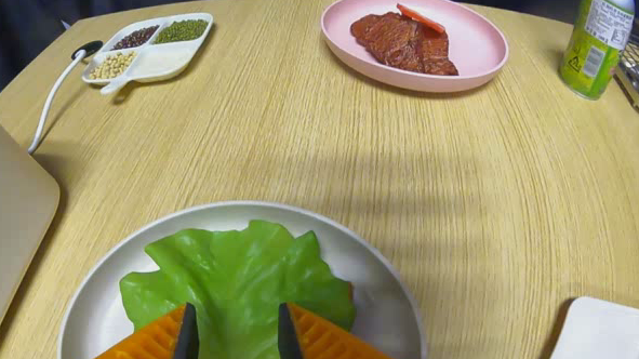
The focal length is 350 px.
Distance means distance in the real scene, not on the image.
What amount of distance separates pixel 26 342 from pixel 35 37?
952mm

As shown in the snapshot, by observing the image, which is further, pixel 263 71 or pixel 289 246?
pixel 263 71

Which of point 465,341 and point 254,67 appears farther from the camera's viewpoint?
point 254,67

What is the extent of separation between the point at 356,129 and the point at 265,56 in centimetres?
16.4

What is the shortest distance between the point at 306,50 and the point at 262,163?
0.188 metres

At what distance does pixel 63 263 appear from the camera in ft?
0.711

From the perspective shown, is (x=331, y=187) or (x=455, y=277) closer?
(x=455, y=277)

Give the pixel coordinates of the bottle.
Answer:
(599,25)

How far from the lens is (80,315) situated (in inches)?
6.43

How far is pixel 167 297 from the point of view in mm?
173

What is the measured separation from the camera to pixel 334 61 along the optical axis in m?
0.361

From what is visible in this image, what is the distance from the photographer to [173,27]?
1.383 feet

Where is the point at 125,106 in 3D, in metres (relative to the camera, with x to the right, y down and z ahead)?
(-0.208, -0.092, 0.338)

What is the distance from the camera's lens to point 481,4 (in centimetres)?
49.7

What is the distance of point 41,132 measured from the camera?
0.313 metres

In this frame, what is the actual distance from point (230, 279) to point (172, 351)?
8.8cm

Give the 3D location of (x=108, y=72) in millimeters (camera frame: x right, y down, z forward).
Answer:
(-253, -152, 361)

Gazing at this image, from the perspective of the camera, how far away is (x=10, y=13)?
0.568m
